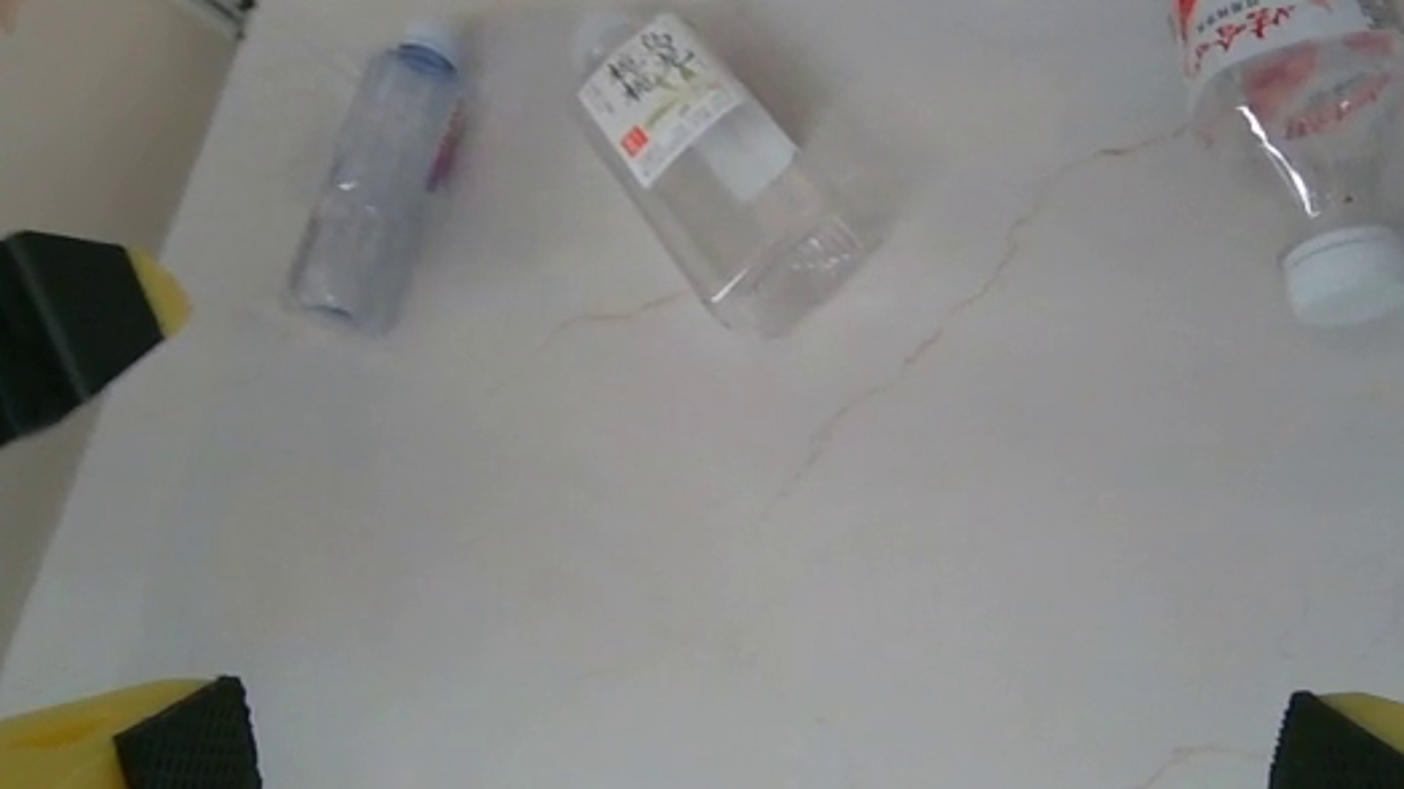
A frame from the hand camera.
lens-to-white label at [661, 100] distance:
0.451 m
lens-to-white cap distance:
0.290 m
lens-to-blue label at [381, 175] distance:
0.553 m
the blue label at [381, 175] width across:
0.054 m
